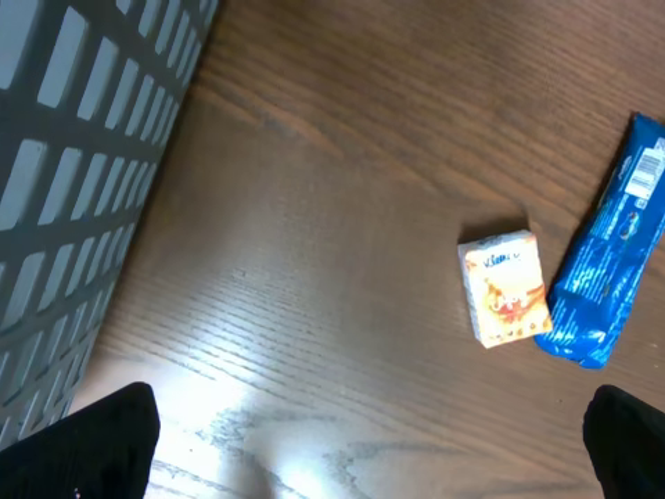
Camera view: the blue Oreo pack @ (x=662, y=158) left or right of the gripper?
Right
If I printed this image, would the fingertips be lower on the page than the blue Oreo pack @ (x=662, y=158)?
Yes
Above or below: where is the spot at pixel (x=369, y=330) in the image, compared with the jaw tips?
Above
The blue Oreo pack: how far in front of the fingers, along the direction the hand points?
0.245 m
